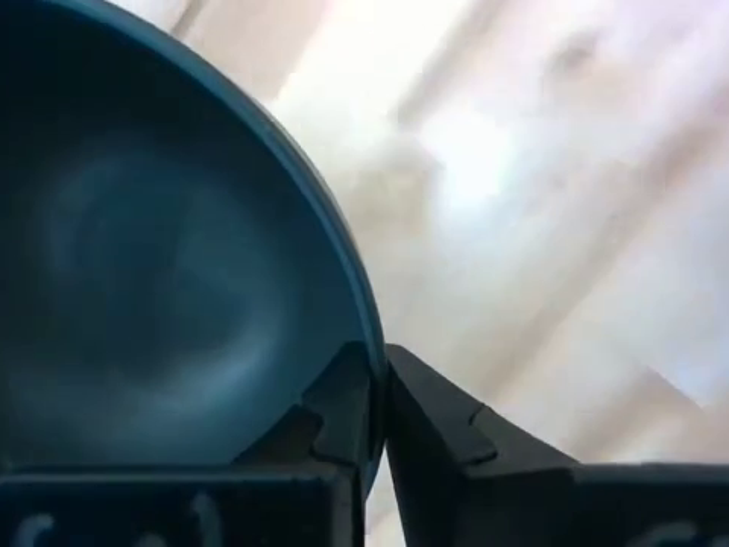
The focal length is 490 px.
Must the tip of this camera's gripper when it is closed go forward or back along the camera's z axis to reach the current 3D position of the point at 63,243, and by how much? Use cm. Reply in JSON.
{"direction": "forward", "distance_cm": 2.8}

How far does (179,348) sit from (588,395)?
20.5 centimetres

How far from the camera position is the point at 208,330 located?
143 millimetres

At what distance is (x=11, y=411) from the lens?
139 mm

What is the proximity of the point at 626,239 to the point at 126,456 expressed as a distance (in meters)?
0.224

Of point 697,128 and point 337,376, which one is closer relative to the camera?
point 337,376

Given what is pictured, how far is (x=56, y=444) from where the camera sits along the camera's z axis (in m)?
0.140

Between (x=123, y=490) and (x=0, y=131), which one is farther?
(x=0, y=131)

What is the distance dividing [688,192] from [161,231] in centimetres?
22.6

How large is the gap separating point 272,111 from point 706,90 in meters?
0.186

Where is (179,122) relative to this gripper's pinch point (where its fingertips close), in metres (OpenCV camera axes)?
(-0.047, -0.057, 0.008)

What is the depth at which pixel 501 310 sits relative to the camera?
0.783ft

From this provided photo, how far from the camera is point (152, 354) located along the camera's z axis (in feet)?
0.480

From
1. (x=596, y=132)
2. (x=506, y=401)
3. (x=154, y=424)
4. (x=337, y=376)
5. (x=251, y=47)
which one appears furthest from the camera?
(x=506, y=401)

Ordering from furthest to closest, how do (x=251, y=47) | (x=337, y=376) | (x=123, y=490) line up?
(x=251, y=47), (x=337, y=376), (x=123, y=490)

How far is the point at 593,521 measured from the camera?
0.121 ft

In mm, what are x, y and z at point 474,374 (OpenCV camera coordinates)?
(54, 50, 246)

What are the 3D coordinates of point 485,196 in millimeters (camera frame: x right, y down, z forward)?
(53, -34, 223)

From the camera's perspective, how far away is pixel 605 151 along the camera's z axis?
0.223 m

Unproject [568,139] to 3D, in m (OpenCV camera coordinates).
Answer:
(0.088, -0.058, 0.220)

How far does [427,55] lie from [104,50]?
0.138m

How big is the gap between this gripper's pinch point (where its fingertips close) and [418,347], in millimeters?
133

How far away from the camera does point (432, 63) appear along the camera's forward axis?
207mm

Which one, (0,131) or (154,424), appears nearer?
(0,131)

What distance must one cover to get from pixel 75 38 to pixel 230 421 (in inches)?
4.13

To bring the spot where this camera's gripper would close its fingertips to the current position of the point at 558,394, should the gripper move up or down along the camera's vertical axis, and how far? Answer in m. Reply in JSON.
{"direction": "down", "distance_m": 0.040}

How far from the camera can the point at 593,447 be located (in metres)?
0.263
